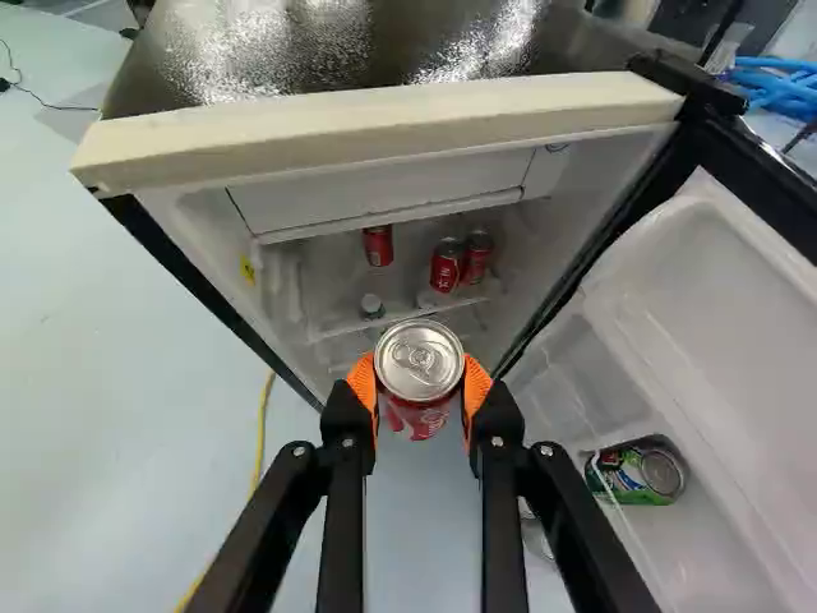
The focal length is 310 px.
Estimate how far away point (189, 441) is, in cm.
80.8
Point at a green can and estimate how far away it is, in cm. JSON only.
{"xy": [642, 473], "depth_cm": 34.3}
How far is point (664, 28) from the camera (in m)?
2.268
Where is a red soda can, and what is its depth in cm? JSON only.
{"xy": [447, 261], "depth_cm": 54.2}
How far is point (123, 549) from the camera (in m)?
0.682
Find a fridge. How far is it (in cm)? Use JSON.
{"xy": [642, 307], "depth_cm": 33.0}
